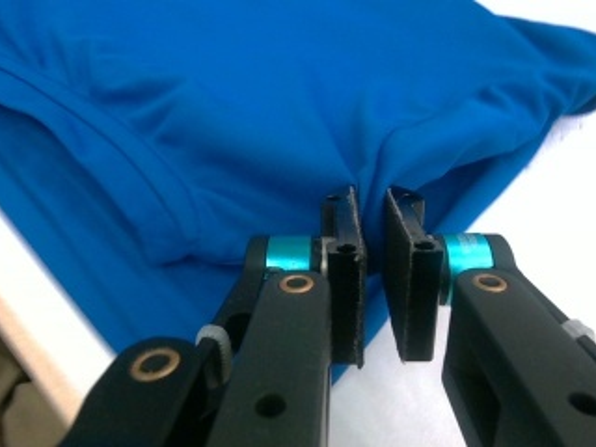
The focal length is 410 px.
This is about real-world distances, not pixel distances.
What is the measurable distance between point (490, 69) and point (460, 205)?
0.065 meters

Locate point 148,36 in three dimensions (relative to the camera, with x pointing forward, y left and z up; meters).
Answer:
(0.188, 0.068, 0.085)

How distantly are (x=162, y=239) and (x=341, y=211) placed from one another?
7.2 cm

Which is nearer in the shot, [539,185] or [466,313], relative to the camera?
[466,313]

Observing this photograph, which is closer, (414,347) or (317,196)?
(414,347)

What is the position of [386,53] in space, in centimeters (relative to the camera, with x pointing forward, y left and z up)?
(17.9, -4.0, 7.7)

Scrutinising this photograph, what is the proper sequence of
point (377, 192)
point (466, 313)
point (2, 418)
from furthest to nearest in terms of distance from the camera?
point (2, 418)
point (377, 192)
point (466, 313)

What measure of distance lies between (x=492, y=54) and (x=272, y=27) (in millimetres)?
100

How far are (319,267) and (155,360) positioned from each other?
0.125 feet

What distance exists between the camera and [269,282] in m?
0.073

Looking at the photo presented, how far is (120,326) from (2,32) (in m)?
0.152

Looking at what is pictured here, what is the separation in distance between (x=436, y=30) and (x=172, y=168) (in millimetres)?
131

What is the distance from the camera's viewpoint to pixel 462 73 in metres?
0.170

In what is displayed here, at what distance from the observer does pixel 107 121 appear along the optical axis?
16.3 cm

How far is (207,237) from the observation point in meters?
0.147

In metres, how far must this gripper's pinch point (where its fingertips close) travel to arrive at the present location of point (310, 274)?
0.040

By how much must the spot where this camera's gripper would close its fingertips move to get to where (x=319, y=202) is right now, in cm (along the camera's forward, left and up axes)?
(4.1, 0.9, 1.4)

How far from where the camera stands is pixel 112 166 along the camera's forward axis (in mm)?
152

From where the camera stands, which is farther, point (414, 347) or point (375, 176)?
point (375, 176)

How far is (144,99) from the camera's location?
167 millimetres

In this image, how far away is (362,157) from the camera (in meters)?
0.154

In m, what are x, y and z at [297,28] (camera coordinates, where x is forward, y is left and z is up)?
(0.188, 0.000, 0.091)

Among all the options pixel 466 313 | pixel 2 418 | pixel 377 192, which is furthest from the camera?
pixel 2 418

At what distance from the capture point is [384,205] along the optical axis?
11.7 cm

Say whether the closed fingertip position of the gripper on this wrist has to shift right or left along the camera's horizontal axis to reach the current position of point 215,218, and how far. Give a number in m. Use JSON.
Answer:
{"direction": "left", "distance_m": 0.047}

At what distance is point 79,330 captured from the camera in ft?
0.442

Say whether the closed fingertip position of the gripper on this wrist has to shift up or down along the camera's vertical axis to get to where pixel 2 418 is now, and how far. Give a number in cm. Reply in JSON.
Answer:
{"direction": "down", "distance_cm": 9.2}
